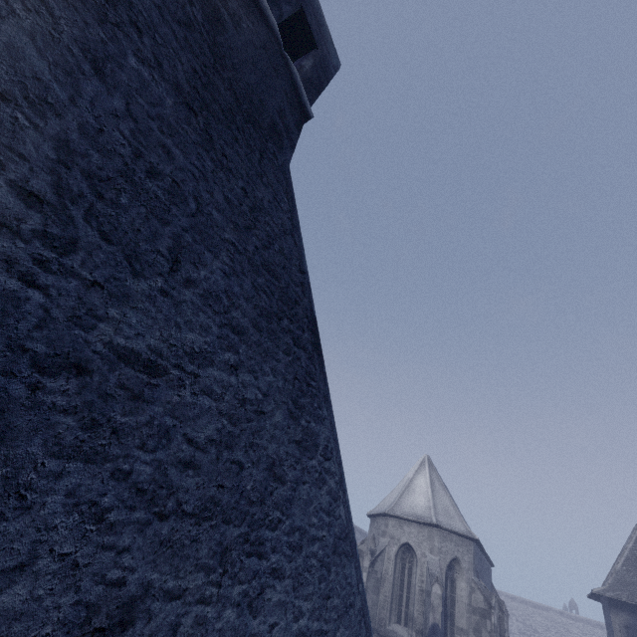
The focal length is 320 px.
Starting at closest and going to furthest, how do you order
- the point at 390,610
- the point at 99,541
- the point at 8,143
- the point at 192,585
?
the point at 8,143, the point at 99,541, the point at 192,585, the point at 390,610

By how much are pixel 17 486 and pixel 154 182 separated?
2.23 metres

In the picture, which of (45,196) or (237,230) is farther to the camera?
(237,230)

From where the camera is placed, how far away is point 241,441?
10.0 ft

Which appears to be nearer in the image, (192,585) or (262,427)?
(192,585)

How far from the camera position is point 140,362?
236 cm

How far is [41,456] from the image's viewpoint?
184 cm

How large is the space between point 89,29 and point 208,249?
1.69 metres

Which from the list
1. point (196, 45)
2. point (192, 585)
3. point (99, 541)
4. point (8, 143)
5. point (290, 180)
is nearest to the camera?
point (8, 143)

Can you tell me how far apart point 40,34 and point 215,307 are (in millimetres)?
2094

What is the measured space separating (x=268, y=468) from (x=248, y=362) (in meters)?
1.12

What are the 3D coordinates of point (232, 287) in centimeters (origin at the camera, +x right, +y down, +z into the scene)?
(-86, -31, 319)

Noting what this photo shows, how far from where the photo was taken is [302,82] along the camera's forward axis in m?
4.99

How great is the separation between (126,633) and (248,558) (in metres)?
1.07

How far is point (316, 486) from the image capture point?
3.92 m

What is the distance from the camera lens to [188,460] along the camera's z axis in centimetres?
258

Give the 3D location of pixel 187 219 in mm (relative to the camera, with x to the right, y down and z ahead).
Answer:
(-1171, -886, 2850)

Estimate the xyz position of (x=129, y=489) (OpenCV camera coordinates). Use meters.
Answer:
(-1.30, 1.18, 2.20)

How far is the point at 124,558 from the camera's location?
2.12m

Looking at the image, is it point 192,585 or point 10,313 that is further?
point 192,585

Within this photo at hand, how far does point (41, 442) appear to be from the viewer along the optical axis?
1.84 m

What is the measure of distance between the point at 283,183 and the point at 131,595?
418cm

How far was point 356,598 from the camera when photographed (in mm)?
4367
